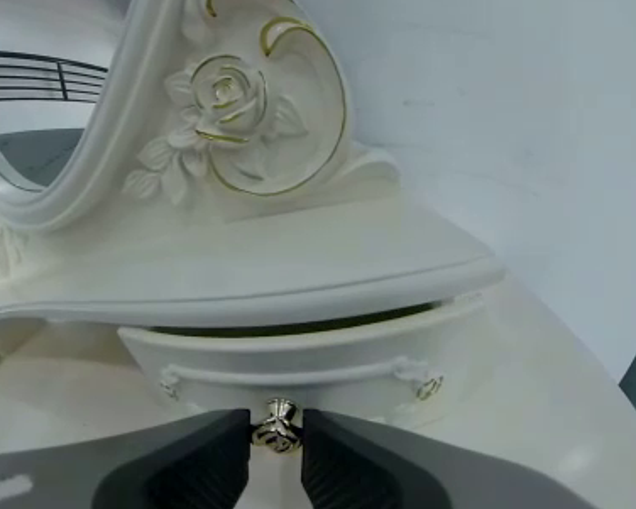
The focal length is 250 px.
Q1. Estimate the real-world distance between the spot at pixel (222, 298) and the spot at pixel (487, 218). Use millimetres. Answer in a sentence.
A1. My estimate is 241mm.

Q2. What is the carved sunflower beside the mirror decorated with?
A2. It is a rose, with gold-coloured trim.

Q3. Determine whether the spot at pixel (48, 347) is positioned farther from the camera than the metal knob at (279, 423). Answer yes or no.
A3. yes

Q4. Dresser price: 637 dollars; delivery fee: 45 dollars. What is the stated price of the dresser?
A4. The stated price of the dresser is 637 dollars.

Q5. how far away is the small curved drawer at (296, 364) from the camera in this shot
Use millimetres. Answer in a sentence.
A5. I'd estimate 101mm.

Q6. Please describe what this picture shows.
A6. A gripper with dark fingertips is positioned at the shiny knob of a slightly open drawer on an ornate white dresser with a mirror and gold-trimmed floral carving.

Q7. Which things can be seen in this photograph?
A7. The photograph shows a white dresser with a mirror, a carved rose ornament, a curved drawer, a metallic knob, a pale wall and two dark gripper fingers.

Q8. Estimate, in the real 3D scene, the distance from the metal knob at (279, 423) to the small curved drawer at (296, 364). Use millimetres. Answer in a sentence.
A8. It's about 29mm.

